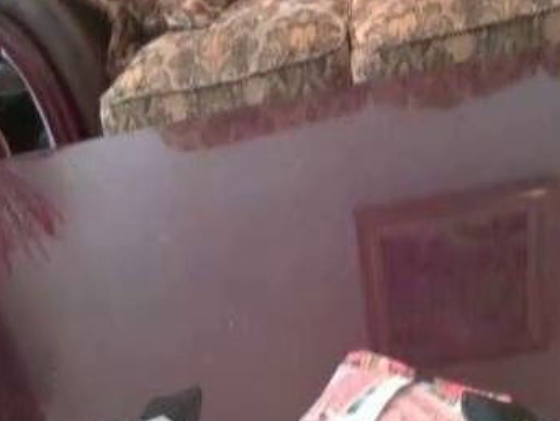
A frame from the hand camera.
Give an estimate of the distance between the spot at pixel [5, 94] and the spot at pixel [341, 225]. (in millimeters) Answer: 1025 mm
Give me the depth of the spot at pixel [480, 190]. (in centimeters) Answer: 46.2 cm
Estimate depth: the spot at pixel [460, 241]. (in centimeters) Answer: 41.8 cm
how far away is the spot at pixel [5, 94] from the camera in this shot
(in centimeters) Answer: 121.8 cm
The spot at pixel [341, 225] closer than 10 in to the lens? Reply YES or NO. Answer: NO
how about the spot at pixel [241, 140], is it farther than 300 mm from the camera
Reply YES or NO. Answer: YES
